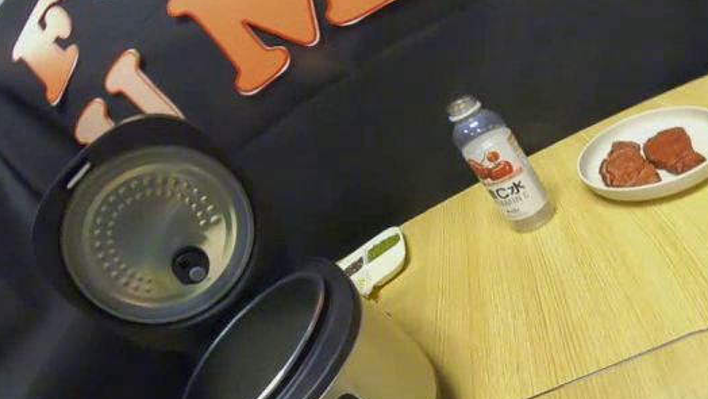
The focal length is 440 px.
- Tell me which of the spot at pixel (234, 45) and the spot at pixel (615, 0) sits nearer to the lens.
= spot at pixel (615, 0)
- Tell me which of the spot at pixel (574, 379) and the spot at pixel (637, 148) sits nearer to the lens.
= spot at pixel (574, 379)
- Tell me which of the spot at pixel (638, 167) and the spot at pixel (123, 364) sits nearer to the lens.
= spot at pixel (638, 167)
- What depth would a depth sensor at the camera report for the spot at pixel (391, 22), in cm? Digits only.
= 65.8
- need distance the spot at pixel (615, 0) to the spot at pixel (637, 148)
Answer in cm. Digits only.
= 31.4
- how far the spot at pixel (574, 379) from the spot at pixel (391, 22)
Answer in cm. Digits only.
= 63.2
